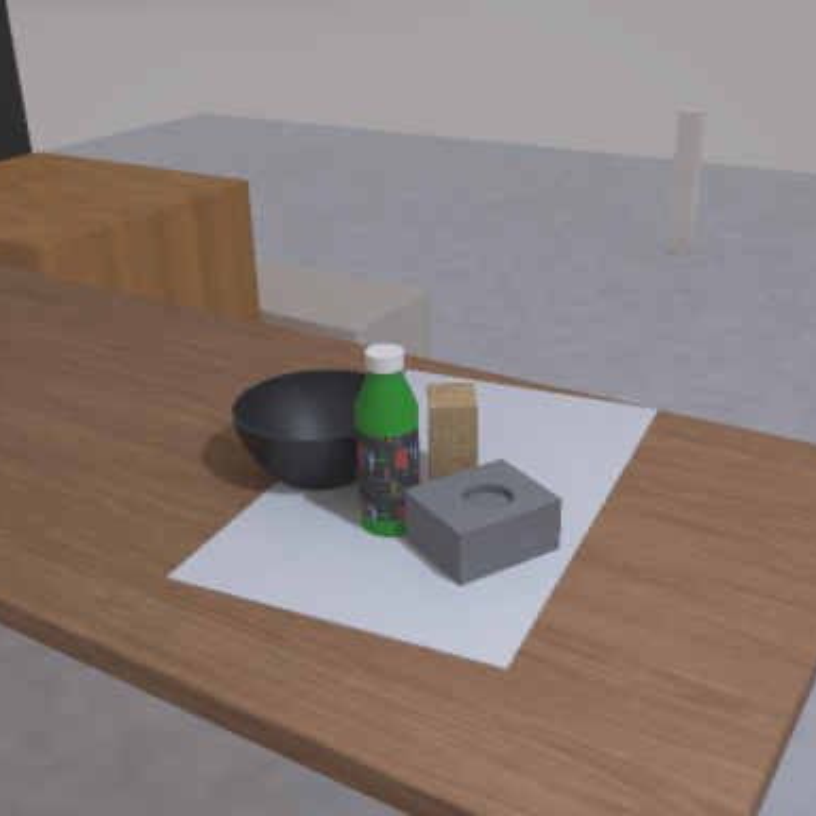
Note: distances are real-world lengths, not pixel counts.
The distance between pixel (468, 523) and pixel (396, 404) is 10.9 cm.
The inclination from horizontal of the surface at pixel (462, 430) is 90 deg.
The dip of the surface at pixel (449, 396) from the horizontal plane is 1 deg.
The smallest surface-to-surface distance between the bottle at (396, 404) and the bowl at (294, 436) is 1.9 cm.
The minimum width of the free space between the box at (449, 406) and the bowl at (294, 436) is 2.7 cm.
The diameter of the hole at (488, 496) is 4.0 cm.
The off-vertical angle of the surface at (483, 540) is 0 deg.
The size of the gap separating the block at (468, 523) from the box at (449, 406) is 1.0 cm.
